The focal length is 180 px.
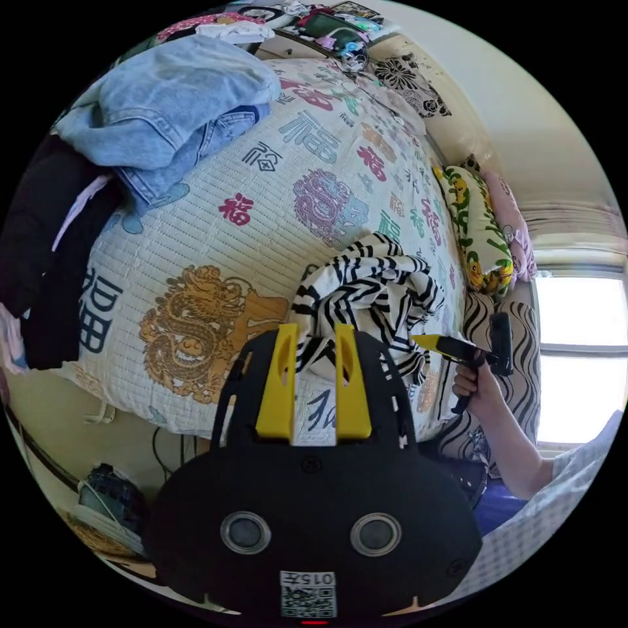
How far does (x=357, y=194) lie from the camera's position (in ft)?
1.217

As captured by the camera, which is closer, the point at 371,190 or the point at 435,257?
the point at 371,190

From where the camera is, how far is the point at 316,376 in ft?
1.008

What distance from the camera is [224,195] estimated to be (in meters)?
0.214

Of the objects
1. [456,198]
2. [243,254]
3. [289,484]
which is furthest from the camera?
[456,198]

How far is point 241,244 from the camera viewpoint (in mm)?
240

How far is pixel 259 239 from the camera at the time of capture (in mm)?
254

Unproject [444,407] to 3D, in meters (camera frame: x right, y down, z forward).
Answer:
(0.547, 0.372, 0.631)

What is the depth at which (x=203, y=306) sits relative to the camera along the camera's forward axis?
0.703 ft

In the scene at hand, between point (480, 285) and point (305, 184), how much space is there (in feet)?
4.514

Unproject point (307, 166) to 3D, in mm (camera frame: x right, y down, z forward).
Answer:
(-20, -312, 292)

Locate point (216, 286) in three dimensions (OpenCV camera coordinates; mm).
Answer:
(-136, -47, 224)

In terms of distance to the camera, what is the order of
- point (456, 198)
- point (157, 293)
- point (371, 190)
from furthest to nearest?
point (456, 198) → point (371, 190) → point (157, 293)

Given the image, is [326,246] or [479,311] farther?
[479,311]

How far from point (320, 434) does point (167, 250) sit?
390 mm

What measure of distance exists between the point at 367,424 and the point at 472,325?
1.347m

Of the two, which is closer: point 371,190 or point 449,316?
point 371,190

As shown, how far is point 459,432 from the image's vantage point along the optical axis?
0.746m

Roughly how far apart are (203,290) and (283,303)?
0.119m

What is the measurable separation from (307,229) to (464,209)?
1.315 m

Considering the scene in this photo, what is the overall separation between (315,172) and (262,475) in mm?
438

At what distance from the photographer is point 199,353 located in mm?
210

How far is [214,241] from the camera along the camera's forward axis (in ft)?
0.712
